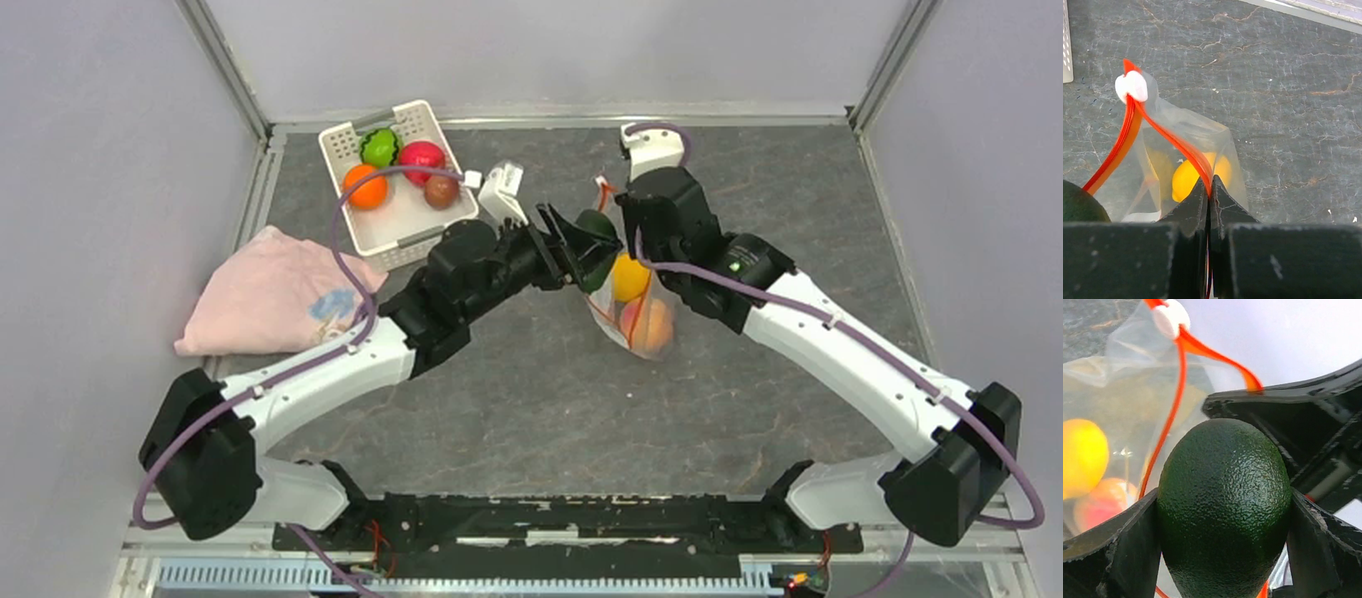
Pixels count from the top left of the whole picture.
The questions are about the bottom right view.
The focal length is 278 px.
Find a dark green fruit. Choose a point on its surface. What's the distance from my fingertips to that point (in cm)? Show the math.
Where the fingertips would meet: pixel (1224, 493), depth ≈ 14.9 cm
Dark green fruit: pixel (1224, 514), depth ≈ 10.2 cm
Ahead = object depth - fingertip depth = 10.2 - 14.9 = -4.7 cm
Right of the fingertips ≈ 0.1 cm
Down from the fingertips ≈ 0.2 cm
Total distance = sqrt(ahead^2 + right^2 + down^2) = sqrt((-4.7)^2 + 0.1^2 + 0.2^2) = 4.7 cm
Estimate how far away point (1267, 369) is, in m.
0.67
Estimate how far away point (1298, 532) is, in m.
0.12
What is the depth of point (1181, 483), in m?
0.11
